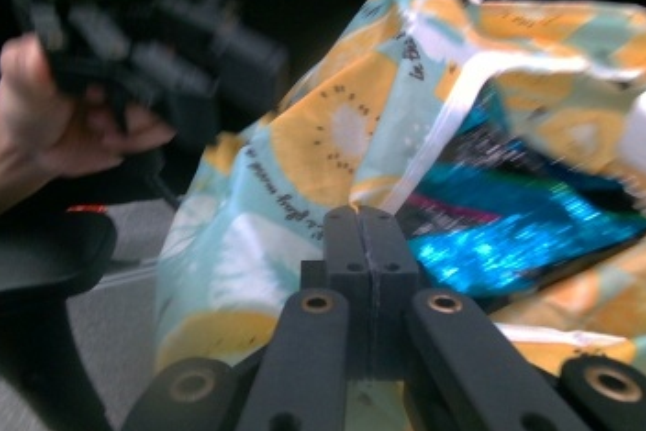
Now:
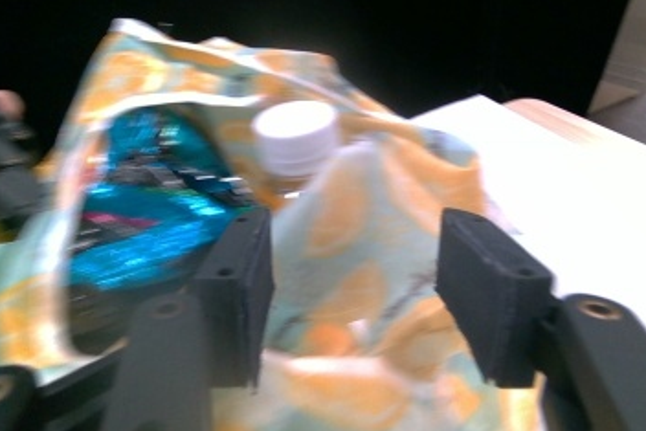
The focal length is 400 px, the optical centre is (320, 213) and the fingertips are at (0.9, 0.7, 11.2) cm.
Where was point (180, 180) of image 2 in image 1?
[544, 170]
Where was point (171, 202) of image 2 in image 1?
[530, 196]
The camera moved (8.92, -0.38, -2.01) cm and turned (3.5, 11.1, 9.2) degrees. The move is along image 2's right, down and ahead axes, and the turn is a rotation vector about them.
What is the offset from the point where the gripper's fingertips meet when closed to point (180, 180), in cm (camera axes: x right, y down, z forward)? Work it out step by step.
Match in image 1: (544, 170)
Lens distortion: small
With the camera's turn undone = (544, 170) rotated by (-3.5, -11.1, -9.2) degrees = (444, 171)
Parallax in x = 444 - 180 = 264 px
Pixels from centre = 444 - 320 = 124 px
Depth = (focal length * move right - pixels from centre * move ahead) / parallax = (400 * 8.92 - 124 * (-2.01)) / 264 = (3568 - (-249.24)) / 264 = 3817.24 / 264 = 14.5 cm
Right of the camera = (x - centre x) * depth / focal length = (180 - 320) * 14.5 / 400 = -5.1 cm
Down from the camera = (y - centre y) * depth / focal length = (180 - 213) * 14.5 / 400 = -1.2 cm
Offset = (right, down, depth) - fingertips = (-5.1, -1.2, 14.5) - (0.9, 0.7, 11.2) = (-6.0, -1.9, 3.3) cm
Between the fingers? no
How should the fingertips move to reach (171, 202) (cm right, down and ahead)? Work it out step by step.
Match in image 1: (530, 196)
Lens distortion: small
With the camera's turn undone = (530, 196) rotated by (-3.5, -11.1, -9.2) degrees = (436, 196)
Parallax in x = 436 - 171 = 265 px
Pixels from centre = 436 - 320 = 116 px
Depth = (focal length * move right - pixels from centre * move ahead) / parallax = (400 * 8.92 - 116 * (-2.01)) / 265 = (3568 - (-233.16)) / 265 = 3801.16 / 265 = 14.3 cm
Right of the camera = (x - centre x) * depth / focal length = (171 - 320) * 14.3 / 400 = -5.3 cm
Down from the camera = (y - centre y) * depth / focal length = (202 - 213) * 14.3 / 400 = -0.4 cm
Offset = (right, down, depth) - fingertips = (-5.3, -0.4, 14.3) - (0.9, 0.7, 11.2) = (-6.2, -1.1, 3.1) cm
Between the fingers? no
